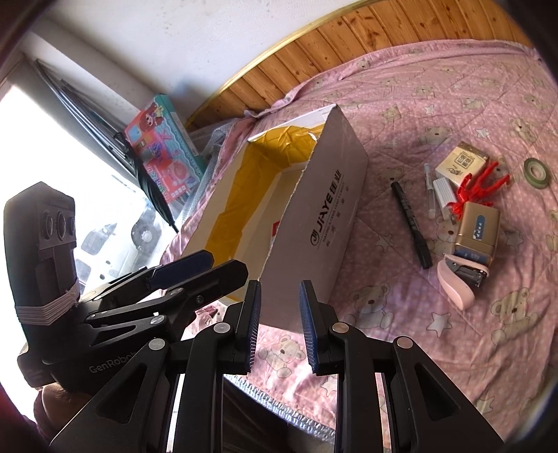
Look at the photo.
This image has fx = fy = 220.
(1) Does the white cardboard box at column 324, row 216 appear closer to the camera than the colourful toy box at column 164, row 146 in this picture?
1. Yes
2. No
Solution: 1
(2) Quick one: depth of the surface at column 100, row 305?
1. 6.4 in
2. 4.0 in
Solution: 2
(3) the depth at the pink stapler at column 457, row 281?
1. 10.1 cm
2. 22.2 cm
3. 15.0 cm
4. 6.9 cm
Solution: 3
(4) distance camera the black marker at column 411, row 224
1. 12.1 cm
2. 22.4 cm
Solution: 2
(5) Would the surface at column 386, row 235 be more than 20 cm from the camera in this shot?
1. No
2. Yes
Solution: 2
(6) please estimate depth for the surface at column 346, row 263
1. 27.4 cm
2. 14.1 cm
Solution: 1
